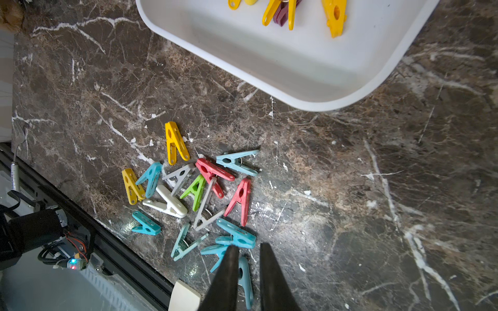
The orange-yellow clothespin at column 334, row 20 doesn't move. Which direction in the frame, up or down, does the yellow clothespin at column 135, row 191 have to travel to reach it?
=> up
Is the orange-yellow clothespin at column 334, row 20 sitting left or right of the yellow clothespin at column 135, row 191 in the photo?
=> right
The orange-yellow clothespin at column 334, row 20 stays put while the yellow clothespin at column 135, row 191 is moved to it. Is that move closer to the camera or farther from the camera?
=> closer
